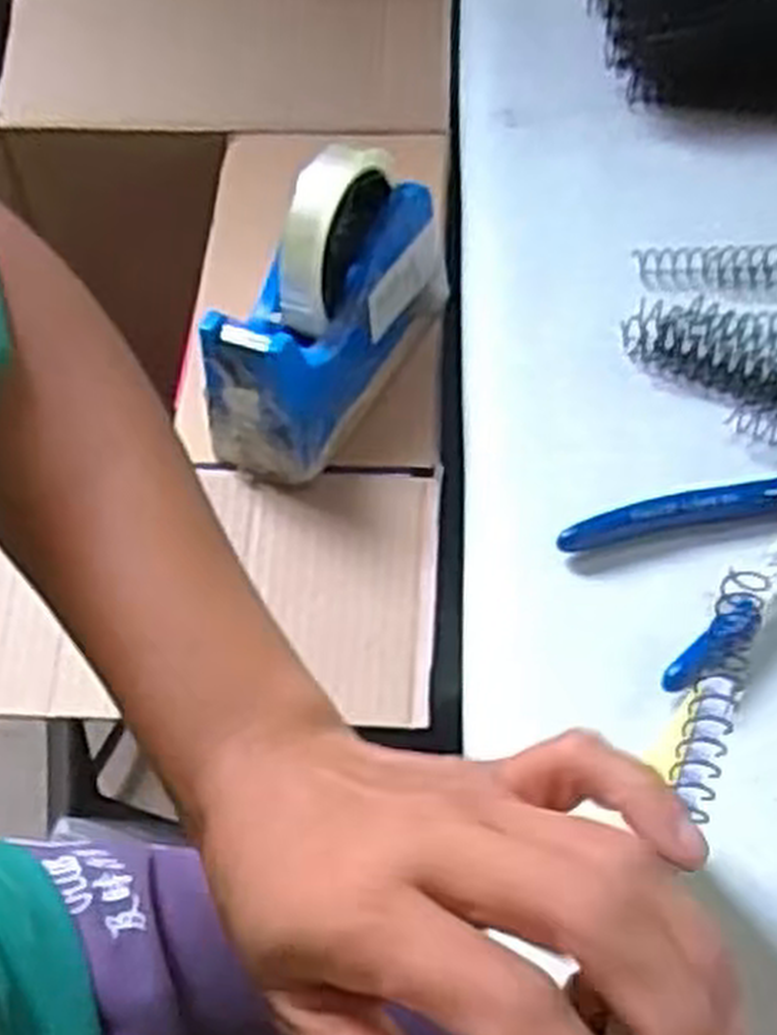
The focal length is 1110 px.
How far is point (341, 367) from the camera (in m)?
0.537
